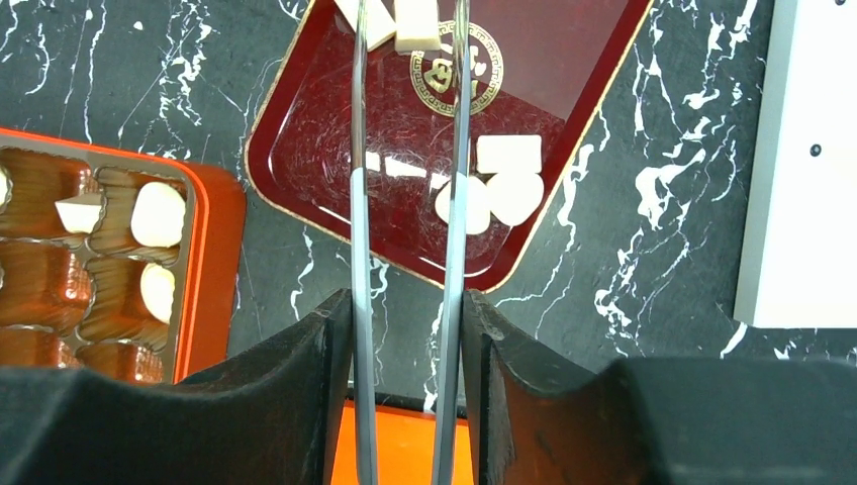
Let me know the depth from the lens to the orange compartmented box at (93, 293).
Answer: The camera is 21 centimeters from the orange compartmented box at (93, 293).
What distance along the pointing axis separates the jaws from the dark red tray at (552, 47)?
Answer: Something like 17 centimeters.
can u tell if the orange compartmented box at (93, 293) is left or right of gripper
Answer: Left, I think.
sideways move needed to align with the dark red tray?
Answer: That's 8 centimeters right.
